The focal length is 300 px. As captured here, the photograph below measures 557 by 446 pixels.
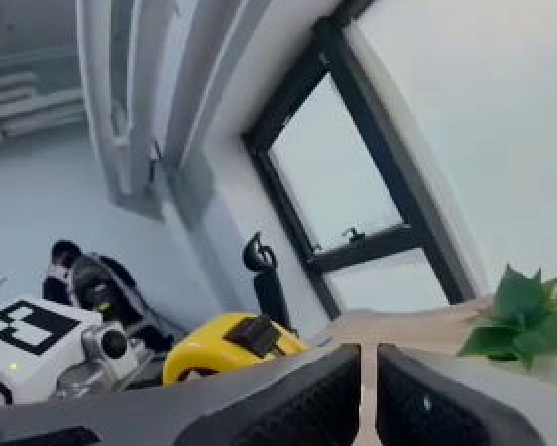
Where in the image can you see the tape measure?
(221,337)

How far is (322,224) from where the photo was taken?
1598 mm

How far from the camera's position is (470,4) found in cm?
60.2

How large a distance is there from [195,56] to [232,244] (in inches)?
41.87

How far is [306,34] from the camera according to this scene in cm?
106.1

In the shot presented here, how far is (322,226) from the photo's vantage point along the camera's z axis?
160.3cm

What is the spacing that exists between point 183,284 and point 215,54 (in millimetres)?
1696

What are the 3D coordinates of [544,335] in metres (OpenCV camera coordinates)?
(0.267, 0.127, 0.223)

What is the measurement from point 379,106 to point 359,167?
0.966 ft

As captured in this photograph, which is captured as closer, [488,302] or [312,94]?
[488,302]

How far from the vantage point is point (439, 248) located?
2.989 ft

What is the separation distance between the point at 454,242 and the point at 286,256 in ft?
3.27

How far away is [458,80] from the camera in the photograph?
0.73 metres

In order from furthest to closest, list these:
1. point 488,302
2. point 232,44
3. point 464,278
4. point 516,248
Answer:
point 232,44
point 464,278
point 516,248
point 488,302

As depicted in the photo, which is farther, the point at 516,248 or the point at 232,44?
the point at 232,44

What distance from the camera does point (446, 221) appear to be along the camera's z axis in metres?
0.94

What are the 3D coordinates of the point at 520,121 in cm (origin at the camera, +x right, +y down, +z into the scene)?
(65.9, -28.5, 62.2)

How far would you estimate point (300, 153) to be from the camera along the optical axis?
1.51m
